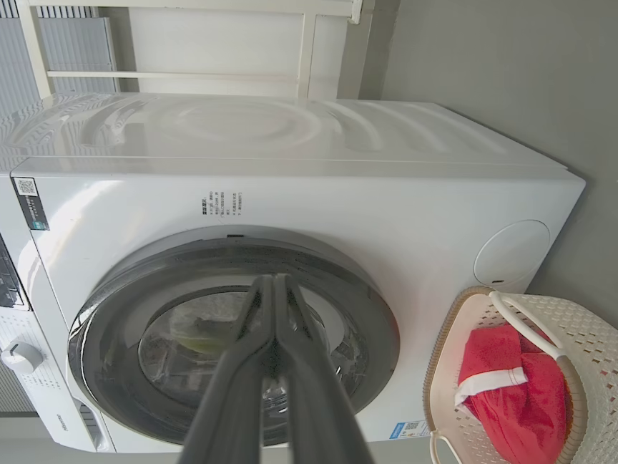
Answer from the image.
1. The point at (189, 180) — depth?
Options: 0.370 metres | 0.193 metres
0.370 metres
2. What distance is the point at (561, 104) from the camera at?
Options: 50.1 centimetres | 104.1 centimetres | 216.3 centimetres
50.1 centimetres
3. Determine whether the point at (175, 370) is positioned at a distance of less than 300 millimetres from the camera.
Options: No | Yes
No
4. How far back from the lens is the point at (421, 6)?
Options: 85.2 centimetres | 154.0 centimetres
85.2 centimetres
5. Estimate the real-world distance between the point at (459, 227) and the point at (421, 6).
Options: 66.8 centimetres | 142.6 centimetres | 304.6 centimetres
66.8 centimetres
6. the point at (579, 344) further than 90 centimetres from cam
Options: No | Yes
No
